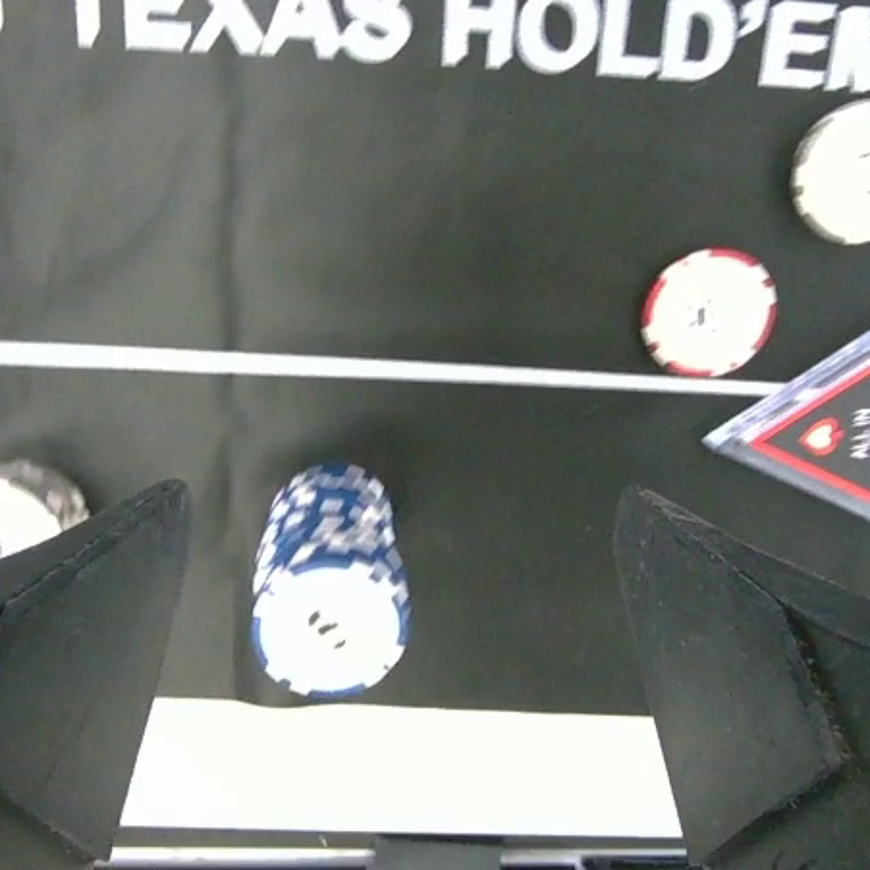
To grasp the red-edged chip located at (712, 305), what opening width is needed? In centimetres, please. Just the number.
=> 4.1
